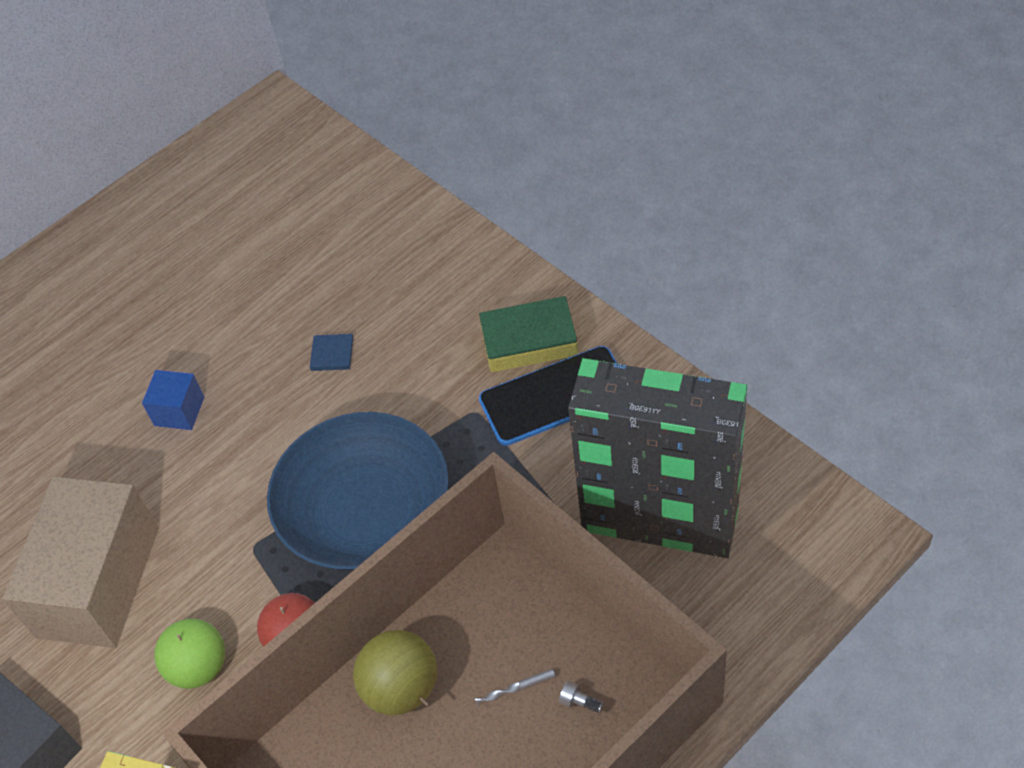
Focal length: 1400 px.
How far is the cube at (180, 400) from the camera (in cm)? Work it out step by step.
Physical size ≈ 6.4 cm
Edge pixels: (144, 396), (201, 403)
Size in the image = √((201 - 144)² + (403 - 396)²) = 57 px
Distance from the camera = focal length × physical size / size in the image = 1400 × 6.4 / 57 = 157.2 cm
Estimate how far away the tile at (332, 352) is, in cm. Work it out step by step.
Physical size ≈ 4.6 cm
Edge pixels: (311, 352), (351, 352)
Size in the image = 351 - 311 = 40 px
Distance from the camera = focal length × physical size / size in the image = 1400 × 4.6 / 40 = 161.0 cm
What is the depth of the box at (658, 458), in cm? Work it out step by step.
Physical size ≈ 15.7 cm
Edge pixels: (572, 445), (740, 471)
Size in the image = √((740 - 572)² + (471 - 445)²) = 170 px
Distance from the camera = focal length × physical size / size in the image = 1400 × 15.7 / 170 = 129.3 cm
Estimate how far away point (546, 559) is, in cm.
142.1
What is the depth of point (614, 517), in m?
1.401
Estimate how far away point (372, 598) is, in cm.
134.0
